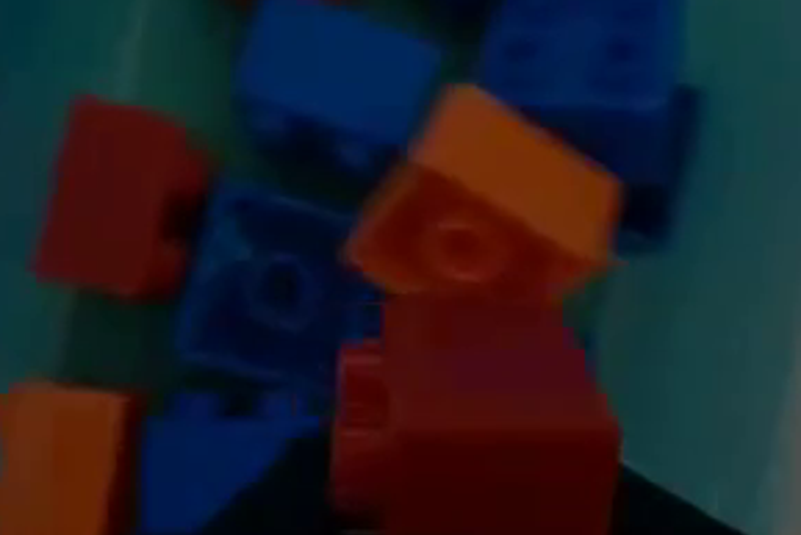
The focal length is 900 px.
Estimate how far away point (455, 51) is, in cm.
17.9
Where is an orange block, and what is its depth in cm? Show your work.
Pixel: (494, 206)
Edges: (397, 166), (579, 284)
Apparent size = √((579 − 397)² + (284 − 166)²) = 217 px
Actual size ≈ 3.4 cm
Depth = focal length × actual size ÷ apparent size = 900 × 3.4 ÷ 217 = 14.1 cm
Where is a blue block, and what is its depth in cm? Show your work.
Pixel: (336, 79)
Edges: (309, 157), (356, 15)
Apparent size = √((356 − 309)² + (157 − 15)²) = 150 px
Actual size ≈ 2.6 cm
Depth = focal length × actual size ÷ apparent size = 900 × 2.6 ÷ 150 = 15.6 cm
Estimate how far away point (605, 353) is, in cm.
18.9
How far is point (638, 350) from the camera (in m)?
0.189
